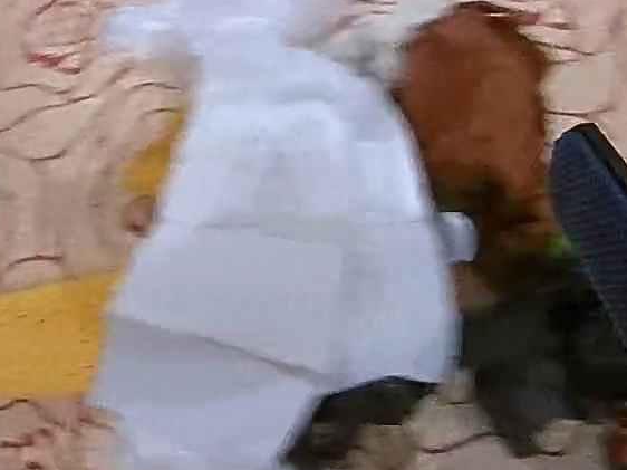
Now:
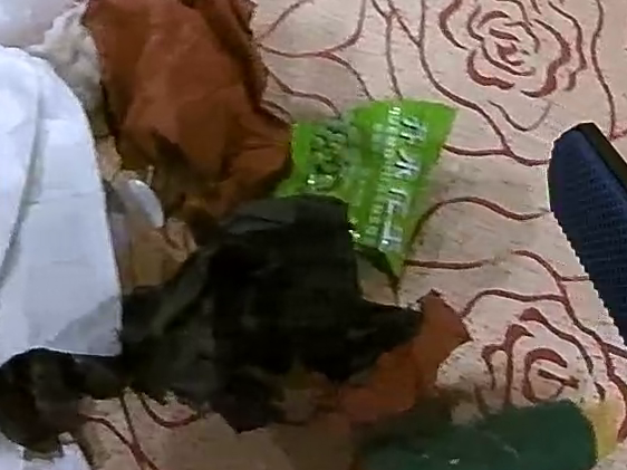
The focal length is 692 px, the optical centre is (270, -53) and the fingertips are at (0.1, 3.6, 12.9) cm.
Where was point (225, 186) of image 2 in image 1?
[533, 228]
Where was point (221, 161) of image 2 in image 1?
[527, 204]
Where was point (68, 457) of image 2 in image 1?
out of view
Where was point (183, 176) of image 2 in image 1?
[495, 214]
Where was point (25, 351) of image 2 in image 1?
[381, 376]
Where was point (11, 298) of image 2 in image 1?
[358, 320]
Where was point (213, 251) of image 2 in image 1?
[555, 288]
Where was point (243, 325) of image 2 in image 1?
[585, 361]
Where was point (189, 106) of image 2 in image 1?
[519, 148]
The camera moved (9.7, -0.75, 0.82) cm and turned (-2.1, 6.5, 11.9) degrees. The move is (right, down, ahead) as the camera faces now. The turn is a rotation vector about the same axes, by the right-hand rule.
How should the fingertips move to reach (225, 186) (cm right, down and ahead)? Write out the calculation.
In image 1: (533, 228)
Lens distortion: too large to triangulate
Depth by eye: about 21.8 cm
Right of the camera: about -1.5 cm
Down from the camera: about 7.9 cm
Offset = (right, down, depth) - fingertips = (-1.5, 7.9, 21.8) - (0.1, 3.6, 12.9) = (-1.6, 4.3, 8.9) cm
Between the fingers? no
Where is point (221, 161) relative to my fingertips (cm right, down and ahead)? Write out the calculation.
In image 1: (527, 204)
Lens distortion: too large to triangulate
Depth by eye: about 22.2 cm
Right of the camera: about -1.6 cm
Down from the camera: about 7.1 cm
Offset = (right, down, depth) - fingertips = (-1.6, 7.1, 22.2) - (0.1, 3.6, 12.9) = (-1.7, 3.5, 9.3) cm
Between the fingers? no
